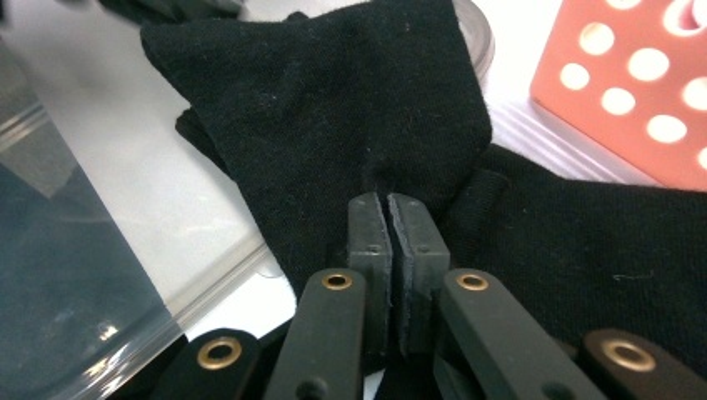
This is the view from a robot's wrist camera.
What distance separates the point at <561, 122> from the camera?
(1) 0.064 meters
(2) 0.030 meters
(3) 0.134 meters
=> 3
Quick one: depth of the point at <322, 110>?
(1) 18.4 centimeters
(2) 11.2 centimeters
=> 2
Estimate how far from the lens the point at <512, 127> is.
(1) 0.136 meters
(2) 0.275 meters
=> 1
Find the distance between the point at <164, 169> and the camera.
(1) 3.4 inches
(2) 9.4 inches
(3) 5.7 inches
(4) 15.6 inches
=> 3
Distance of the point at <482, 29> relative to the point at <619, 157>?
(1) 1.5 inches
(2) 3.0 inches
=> 2
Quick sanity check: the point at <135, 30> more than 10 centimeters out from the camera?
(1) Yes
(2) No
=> 1
